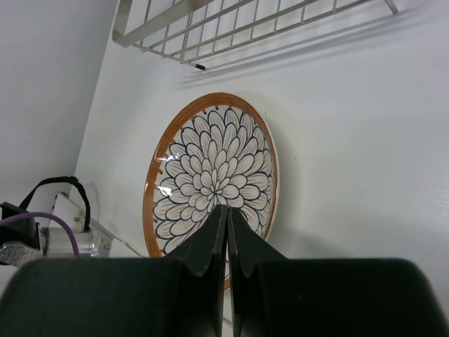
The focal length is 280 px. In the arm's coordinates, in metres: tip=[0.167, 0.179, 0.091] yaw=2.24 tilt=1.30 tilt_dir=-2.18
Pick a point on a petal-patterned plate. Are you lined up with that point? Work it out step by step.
Petal-patterned plate: at (215, 156)
Going straight down, the gripper lands at: (317, 227)
Error right in the picture: about -0.104 m
Error up in the picture: about 0.086 m
Picture right, in the arm's axes = (cos(yaw), sin(yaw)) = (cos(2.24), sin(2.24)) = (-0.620, 0.784)
Picture up, in the arm's axes = (-sin(yaw), cos(yaw)) = (-0.784, -0.620)
Move = error right * picture right + error up * picture up = -0.104 * (-0.620, 0.784) + 0.086 * (-0.784, -0.620) = (-0.003, -0.135) m
Goal = tip + move = (0.167, 0.179) + (-0.003, -0.135) = (0.164, 0.044) m
Distance to move = sqrt((-0.003)^2 + (-0.135)^2) = 0.135 m
Lined up (within 0.02 m)? 0.135 >= 0.02, so no
